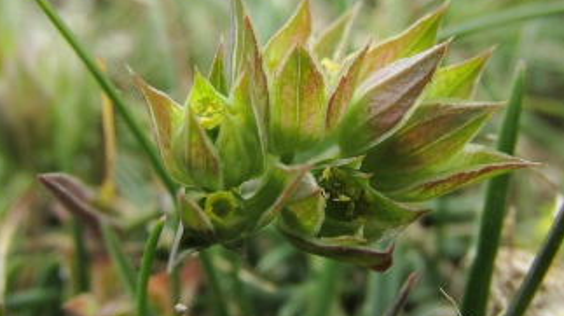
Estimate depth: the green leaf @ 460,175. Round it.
0.04 m

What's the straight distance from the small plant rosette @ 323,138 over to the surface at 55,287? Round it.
0.02 m

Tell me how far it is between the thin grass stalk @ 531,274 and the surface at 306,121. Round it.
0.01 m

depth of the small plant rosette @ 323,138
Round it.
0.04 m

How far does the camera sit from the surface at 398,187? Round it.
0.04 m

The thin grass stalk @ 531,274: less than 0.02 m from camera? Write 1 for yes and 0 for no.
0

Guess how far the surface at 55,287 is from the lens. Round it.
0.06 m

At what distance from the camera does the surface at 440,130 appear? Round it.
0.04 m

